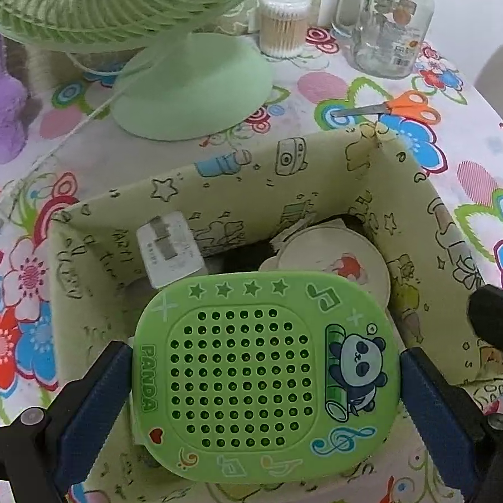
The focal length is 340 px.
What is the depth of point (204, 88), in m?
0.299
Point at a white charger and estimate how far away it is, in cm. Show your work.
Position in the image: (171, 247)
Opposite edges: (142, 258), (195, 241)
Size in the image = √((195 - 142)² + (258 - 241)²) = 56 px
Physical size ≈ 2.8 cm
Distance from the camera = focal length · physical size / size in the image = 340 · 2.8 / 56 = 17.0 cm
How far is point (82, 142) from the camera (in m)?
0.298
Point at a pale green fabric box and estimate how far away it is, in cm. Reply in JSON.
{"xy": [238, 175], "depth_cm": 16.9}
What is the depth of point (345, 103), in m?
0.322
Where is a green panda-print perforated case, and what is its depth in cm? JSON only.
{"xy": [266, 375], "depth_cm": 10.5}
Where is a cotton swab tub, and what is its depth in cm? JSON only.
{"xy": [283, 24], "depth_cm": 31.5}
